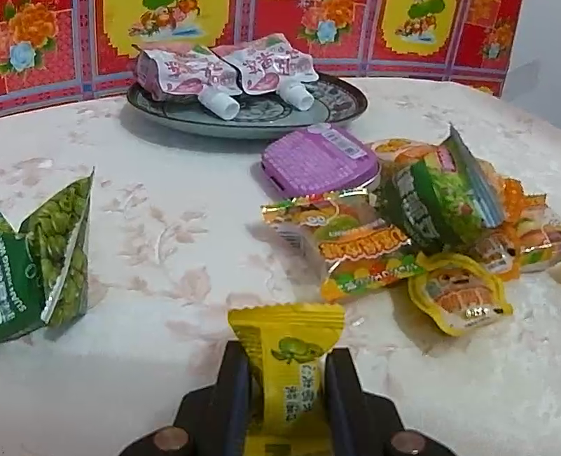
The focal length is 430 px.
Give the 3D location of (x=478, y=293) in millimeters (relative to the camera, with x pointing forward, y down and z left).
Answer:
(139, 22, -70)

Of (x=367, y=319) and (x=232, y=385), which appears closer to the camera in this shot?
(x=232, y=385)

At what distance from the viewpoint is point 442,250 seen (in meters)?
0.159

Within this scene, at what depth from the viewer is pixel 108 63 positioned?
0.335 meters

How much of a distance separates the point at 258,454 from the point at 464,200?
108 mm

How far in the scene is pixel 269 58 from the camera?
32.2cm

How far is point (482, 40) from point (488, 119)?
0.241 metres

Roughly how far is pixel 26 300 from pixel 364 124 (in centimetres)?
26.2

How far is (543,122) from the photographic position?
0.339 metres

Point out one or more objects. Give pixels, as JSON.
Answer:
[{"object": "plate", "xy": [351, 101]}]

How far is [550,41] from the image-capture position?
0.580 m

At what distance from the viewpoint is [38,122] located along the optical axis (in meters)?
0.283

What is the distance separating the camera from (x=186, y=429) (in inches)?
3.13

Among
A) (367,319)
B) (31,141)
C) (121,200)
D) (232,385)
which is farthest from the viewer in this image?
(31,141)

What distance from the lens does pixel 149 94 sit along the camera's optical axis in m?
0.290

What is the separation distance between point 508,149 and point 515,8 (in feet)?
1.184

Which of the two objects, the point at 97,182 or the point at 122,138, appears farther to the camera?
the point at 122,138

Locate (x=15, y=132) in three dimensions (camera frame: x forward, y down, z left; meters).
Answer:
(0.267, -0.073, 0.195)
